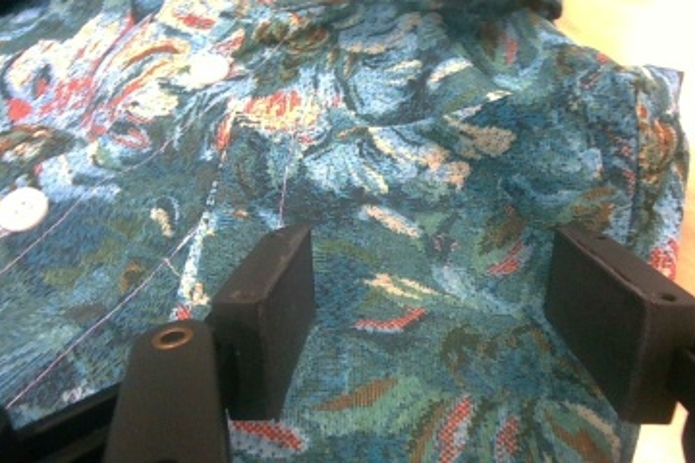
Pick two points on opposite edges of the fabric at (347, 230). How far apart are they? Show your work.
Real size ≈ 16.7 cm
Edge pixels: (31, 230), (676, 230)
Apparent size = 676 - 31 = 645 px
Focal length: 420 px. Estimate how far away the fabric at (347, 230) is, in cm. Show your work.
Depth = focal length · real size / apparent size = 420 · 16.7 / 645 = 10.9 cm
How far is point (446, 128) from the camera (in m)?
0.11
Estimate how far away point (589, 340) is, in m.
0.08
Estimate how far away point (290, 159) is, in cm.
12.4
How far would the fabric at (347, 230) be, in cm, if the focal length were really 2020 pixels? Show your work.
Depth = focal length · real size / apparent size = 2020 · 16.7 / 645 = 52.3 cm
